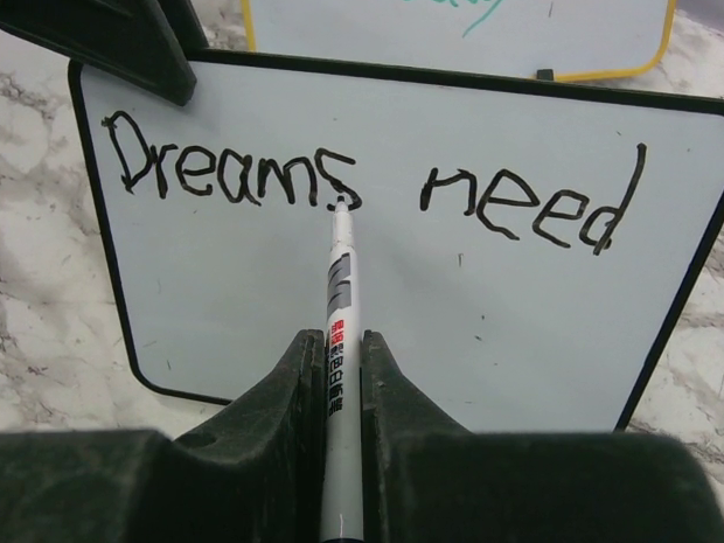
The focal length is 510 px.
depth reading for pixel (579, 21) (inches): 16.2
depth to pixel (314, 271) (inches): 10.4
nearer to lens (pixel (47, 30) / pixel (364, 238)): pixel (47, 30)
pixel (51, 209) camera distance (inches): 16.2
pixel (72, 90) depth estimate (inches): 9.2
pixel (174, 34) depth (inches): 8.0
